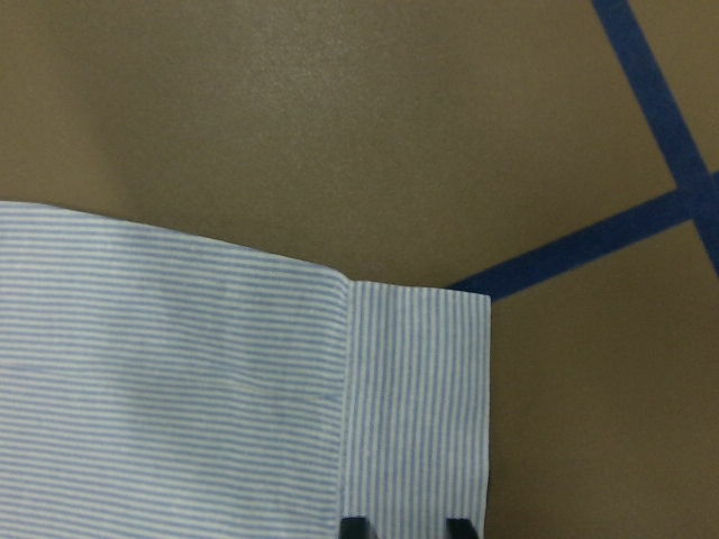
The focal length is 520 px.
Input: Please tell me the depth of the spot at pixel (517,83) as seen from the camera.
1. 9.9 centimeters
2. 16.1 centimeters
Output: 2.
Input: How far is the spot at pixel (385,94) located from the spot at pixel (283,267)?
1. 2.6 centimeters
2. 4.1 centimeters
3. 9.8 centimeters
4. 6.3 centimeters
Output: 4.
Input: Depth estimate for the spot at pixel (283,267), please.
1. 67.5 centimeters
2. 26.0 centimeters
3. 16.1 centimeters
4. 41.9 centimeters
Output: 3.
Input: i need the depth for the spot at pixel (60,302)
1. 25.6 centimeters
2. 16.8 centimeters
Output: 2.
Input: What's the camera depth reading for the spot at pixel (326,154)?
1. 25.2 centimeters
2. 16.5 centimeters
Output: 2.
